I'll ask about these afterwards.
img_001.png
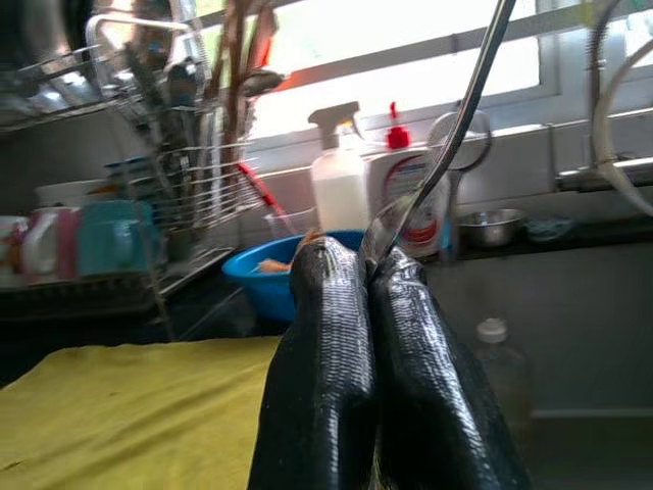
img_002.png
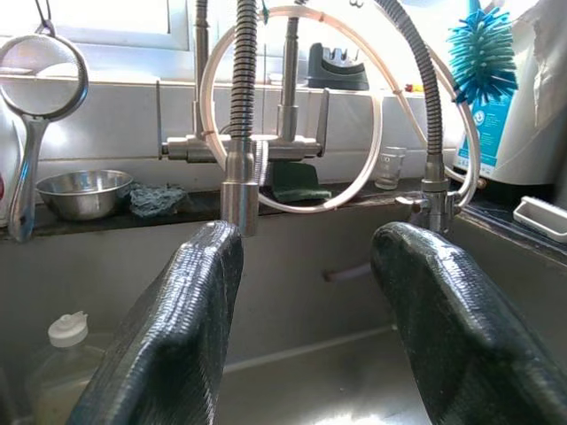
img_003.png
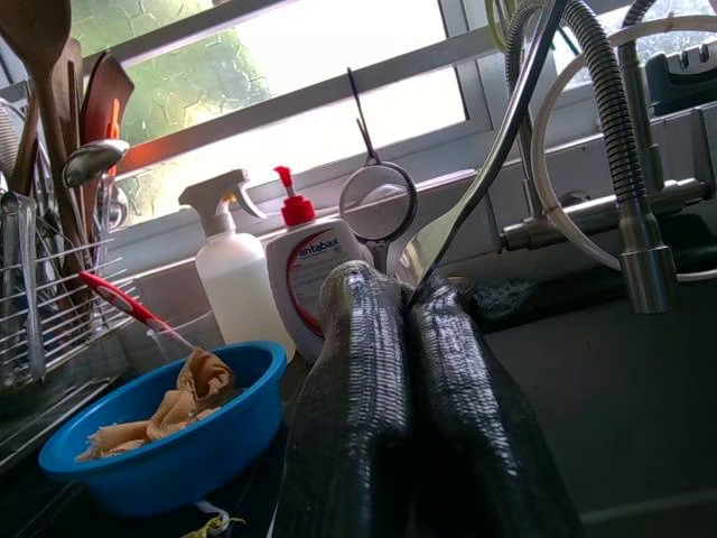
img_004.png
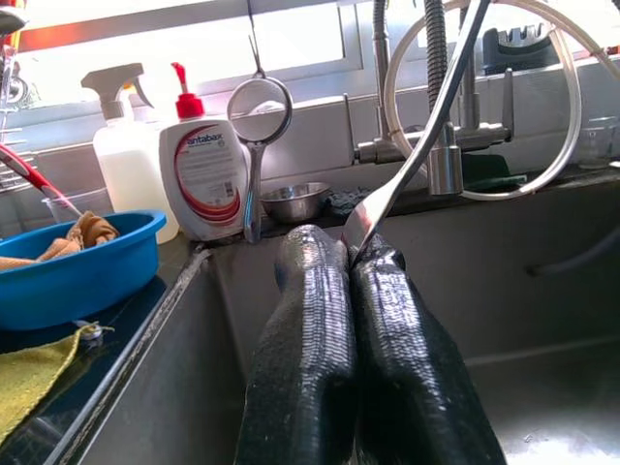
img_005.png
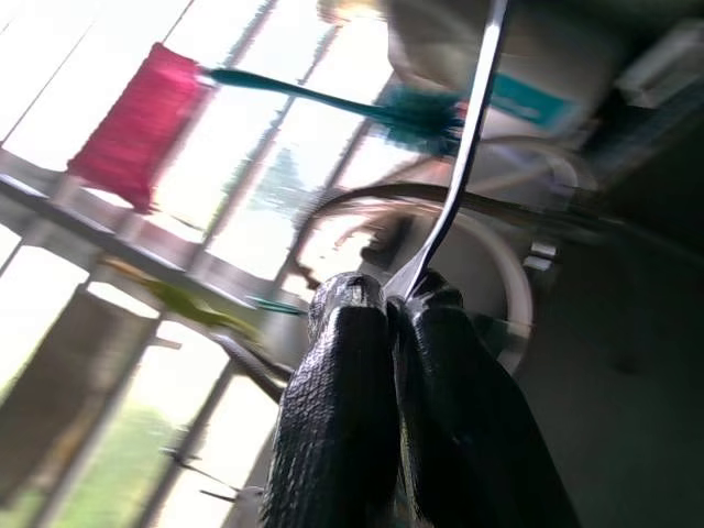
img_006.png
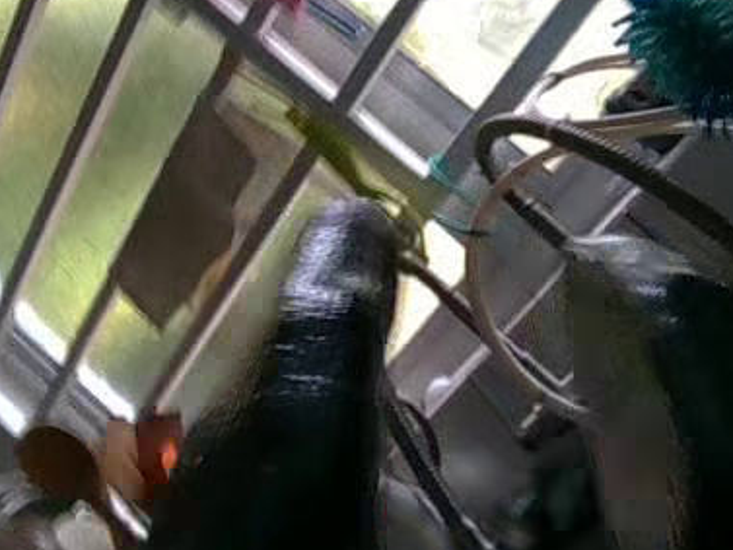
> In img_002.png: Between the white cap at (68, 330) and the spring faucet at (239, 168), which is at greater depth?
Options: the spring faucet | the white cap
the white cap
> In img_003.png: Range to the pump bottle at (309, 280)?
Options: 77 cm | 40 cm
40 cm
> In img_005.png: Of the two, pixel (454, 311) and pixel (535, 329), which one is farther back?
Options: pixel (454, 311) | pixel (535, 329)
pixel (535, 329)
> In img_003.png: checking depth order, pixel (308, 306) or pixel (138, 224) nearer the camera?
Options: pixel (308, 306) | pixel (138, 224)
pixel (308, 306)
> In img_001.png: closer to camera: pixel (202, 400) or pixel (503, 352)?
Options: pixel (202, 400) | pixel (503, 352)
pixel (202, 400)
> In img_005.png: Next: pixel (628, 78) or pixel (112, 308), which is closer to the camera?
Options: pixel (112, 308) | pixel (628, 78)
pixel (628, 78)
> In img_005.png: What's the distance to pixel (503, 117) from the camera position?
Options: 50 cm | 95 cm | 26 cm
50 cm
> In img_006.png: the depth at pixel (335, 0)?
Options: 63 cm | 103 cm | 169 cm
63 cm
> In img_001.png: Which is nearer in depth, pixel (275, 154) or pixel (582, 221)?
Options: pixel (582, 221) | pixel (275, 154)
pixel (582, 221)
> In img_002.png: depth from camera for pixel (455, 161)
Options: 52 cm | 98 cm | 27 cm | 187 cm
52 cm
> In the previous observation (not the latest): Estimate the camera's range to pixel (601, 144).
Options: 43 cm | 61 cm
43 cm
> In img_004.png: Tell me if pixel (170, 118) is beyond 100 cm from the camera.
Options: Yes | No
No
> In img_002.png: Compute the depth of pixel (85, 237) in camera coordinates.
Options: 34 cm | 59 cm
34 cm
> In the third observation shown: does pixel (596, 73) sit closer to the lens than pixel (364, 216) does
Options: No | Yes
Yes
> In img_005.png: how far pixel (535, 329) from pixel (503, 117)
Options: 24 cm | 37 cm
24 cm
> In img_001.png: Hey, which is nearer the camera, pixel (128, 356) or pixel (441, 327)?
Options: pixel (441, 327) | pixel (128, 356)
pixel (441, 327)
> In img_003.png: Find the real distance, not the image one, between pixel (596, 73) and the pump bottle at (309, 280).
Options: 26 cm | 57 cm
26 cm
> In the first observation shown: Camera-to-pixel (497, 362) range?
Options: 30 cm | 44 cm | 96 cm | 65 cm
44 cm
